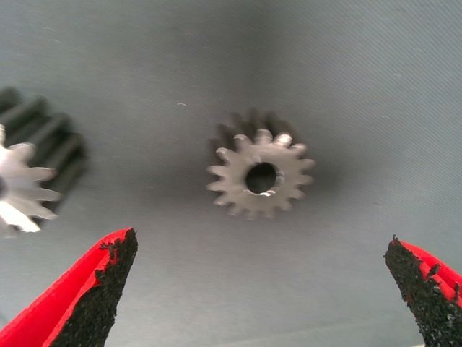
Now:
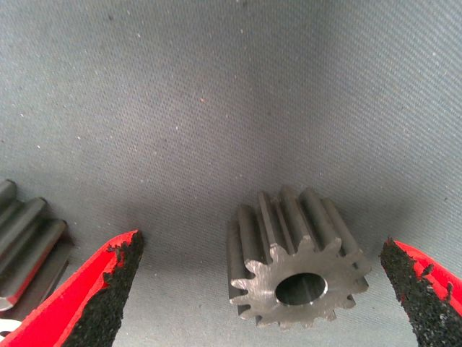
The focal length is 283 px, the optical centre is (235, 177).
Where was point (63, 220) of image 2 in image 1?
[80, 133]
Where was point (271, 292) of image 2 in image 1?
[241, 177]
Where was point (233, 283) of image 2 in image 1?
[209, 169]
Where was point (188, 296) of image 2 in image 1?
[177, 210]
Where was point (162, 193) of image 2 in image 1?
[158, 111]
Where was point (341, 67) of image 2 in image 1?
[289, 12]
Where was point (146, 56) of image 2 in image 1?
out of view
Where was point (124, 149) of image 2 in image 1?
[131, 72]
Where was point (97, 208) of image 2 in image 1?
[107, 123]
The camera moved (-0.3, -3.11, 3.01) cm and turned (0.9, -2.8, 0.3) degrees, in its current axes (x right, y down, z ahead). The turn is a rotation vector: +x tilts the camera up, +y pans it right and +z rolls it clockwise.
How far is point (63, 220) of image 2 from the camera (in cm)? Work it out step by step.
Same point in image 1: (80, 133)
Lens distortion: small
Corrected for the turn = (80, 133) rotated by (-0.9, 2.8, -0.3) degrees = (98, 139)
Disparity in y = 139 − 220 = -81 px
Pixels from centre = 139 − 177 = -38 px
Depth = (focal length × move down − pixels from centre × move ahead) / disparity = (283 × (-3.11) − (-38) × 3.01) / (-81) = (-880.13 − (-114.38)) / (-81) = -765.75 / (-81) = 9.5 cm
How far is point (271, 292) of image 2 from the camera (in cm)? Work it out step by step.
Same point in image 1: (241, 177)
Lens distortion: small
Corrected for the turn = (241, 177) rotated by (-0.9, 2.8, -0.3) degrees = (255, 181)
Disparity in y = 181 − 292 = -111 px
Pixels from centre = 181 − 177 = 4 px
Depth = (focal length × move down − pixels from centre × move ahead) / disparity = (283 × (-3.11) − 4 × 3.01) / (-111) = (-880.13 − 12.04) / (-111) = -892.17 / (-111) = 8.0 cm
